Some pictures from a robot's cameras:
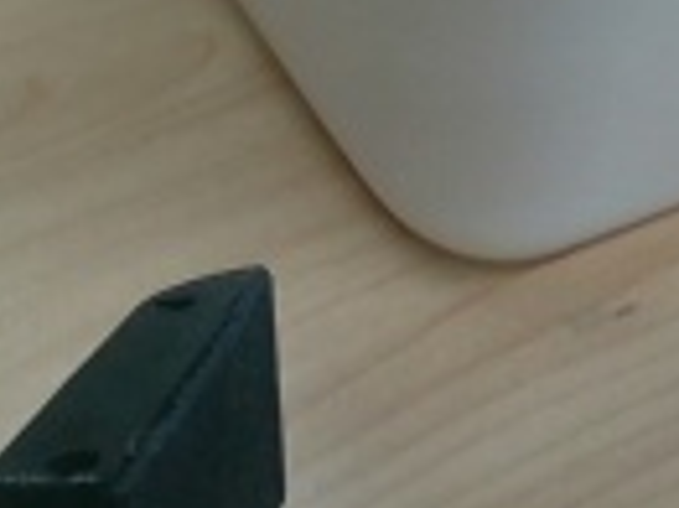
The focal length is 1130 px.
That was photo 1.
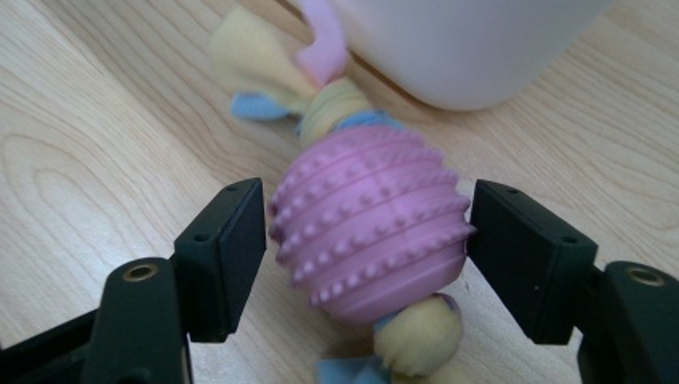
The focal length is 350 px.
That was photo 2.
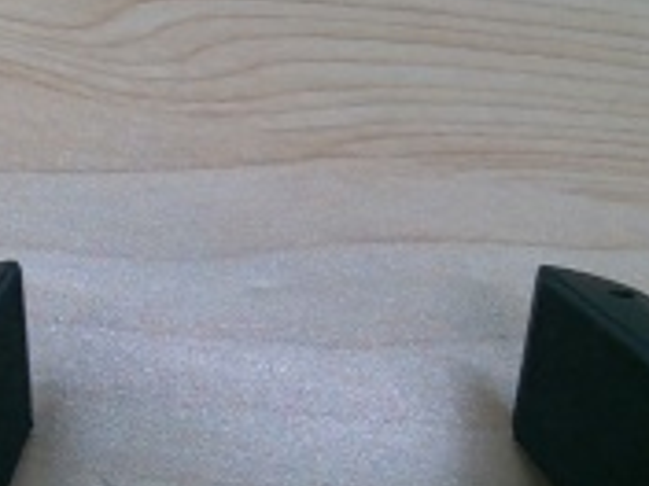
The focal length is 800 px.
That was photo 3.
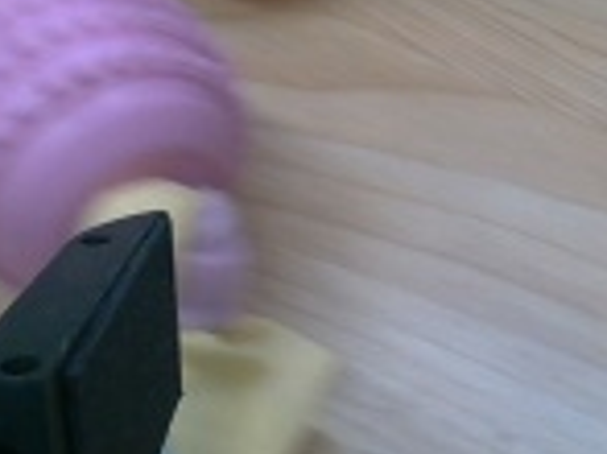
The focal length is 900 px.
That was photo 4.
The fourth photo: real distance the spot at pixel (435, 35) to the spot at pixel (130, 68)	9 cm
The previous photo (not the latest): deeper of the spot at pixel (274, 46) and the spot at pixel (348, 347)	the spot at pixel (274, 46)
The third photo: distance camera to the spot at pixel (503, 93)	14 cm
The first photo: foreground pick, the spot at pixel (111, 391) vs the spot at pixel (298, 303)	the spot at pixel (111, 391)
